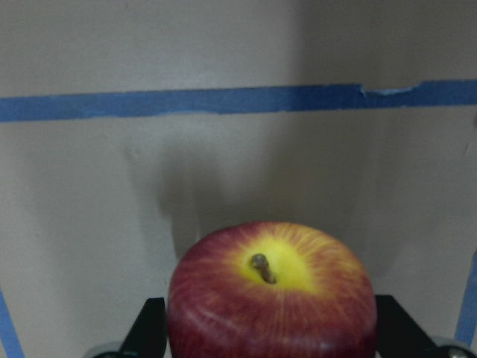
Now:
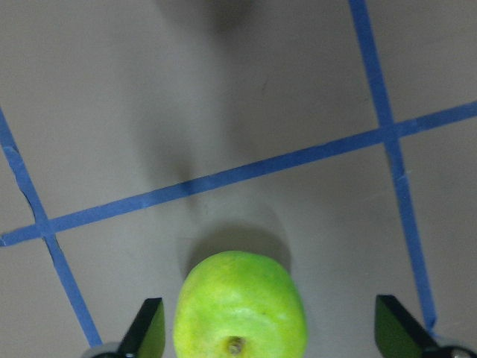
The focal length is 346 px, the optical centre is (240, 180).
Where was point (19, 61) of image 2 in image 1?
out of view
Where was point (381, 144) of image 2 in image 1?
out of view
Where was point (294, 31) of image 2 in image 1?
out of view
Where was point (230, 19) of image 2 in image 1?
out of view
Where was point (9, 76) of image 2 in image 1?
out of view
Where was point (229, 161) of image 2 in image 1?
out of view
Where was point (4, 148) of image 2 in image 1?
out of view
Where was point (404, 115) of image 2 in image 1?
out of view
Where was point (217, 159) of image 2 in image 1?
out of view
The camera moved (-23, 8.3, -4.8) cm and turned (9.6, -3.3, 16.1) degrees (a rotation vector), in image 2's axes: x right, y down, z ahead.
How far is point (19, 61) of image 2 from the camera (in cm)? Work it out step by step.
Same point in image 1: out of view, so can't triangulate
Estimated depth ≈ 19.3 cm
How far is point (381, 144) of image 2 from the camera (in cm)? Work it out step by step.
Same point in image 1: out of view, so can't triangulate
Estimated depth ≈ 20.6 cm
